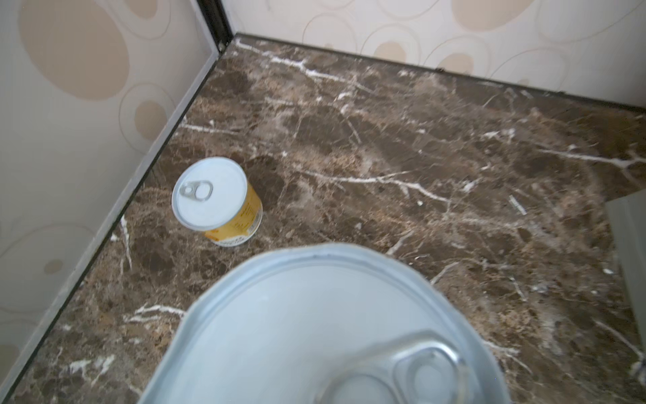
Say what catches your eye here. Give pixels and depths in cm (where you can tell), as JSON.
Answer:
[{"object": "orange tin", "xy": [218, 200], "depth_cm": 22.5}, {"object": "held tin", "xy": [308, 332]}]

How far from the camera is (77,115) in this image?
10.68 inches

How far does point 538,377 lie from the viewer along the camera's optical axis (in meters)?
0.21

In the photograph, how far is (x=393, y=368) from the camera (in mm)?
82

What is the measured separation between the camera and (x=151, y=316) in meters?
0.24

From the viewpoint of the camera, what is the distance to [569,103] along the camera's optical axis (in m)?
0.34

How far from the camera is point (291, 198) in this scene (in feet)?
0.95

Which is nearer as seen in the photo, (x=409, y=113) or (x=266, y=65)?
(x=409, y=113)

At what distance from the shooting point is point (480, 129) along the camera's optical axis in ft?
1.06

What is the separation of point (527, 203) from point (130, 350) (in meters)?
0.48

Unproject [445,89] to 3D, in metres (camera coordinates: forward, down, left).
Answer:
(0.352, -0.163, -0.195)

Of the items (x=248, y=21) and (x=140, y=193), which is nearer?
(x=140, y=193)

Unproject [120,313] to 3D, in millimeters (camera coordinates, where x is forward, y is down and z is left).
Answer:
(246, 114, 217)

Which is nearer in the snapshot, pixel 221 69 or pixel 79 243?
pixel 79 243

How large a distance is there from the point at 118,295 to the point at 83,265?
0.12 metres

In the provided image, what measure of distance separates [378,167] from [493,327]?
0.20m

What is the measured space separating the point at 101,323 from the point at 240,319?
0.26 meters

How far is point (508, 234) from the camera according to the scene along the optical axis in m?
0.27
